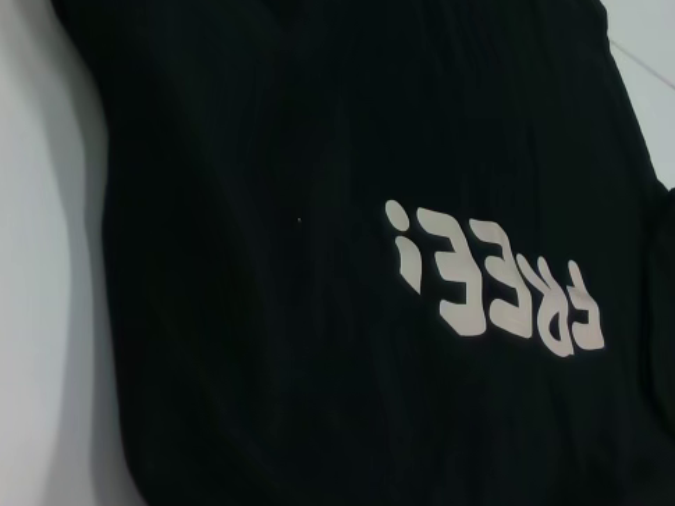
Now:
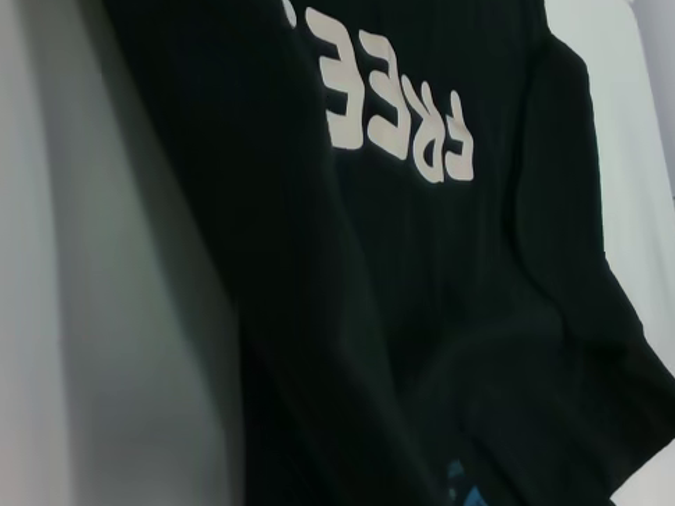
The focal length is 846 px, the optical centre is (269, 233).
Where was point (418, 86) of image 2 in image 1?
[534, 263]
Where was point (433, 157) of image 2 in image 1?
[560, 331]
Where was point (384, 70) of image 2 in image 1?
[499, 253]
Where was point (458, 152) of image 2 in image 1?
[584, 321]
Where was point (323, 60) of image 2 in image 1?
[438, 254]
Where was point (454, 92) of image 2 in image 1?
[571, 261]
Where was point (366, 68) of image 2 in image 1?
[481, 255]
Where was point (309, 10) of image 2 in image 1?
[420, 210]
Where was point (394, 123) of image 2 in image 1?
[515, 303]
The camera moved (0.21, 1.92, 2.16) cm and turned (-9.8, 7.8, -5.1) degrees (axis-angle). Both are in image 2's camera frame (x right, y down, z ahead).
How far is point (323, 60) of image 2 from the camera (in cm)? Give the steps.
Same point in image 1: (438, 254)
Lens distortion: small
With the camera's turn undone = (438, 254) rotated by (9.8, -7.8, 5.1) degrees = (325, 119)
Disparity in y = 119 - 60 = 59 px
Pixels from centre = 119 - 233 = -114 px
Depth = (focal length * move down - pixels from centre * move ahead) / disparity = (846 * 1.92 - (-114) * 2.16) / 59 = (1624.32 - (-246.24)) / 59 = 1870.56 / 59 = 31.7 cm
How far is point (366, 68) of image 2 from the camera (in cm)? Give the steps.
Same point in image 1: (481, 255)
Lens distortion: small
With the camera's turn undone = (481, 255) rotated by (9.8, -7.8, 5.1) degrees = (367, 124)
Disparity in y = 124 - 68 = 56 px
Pixels from centre = 124 - 233 = -109 px
Depth = (focal length * move down - pixels from centre * move ahead) / disparity = (846 * 1.92 - (-109) * 2.16) / 56 = (1624.32 - (-235.44)) / 56 = 1859.76 / 56 = 33.2 cm
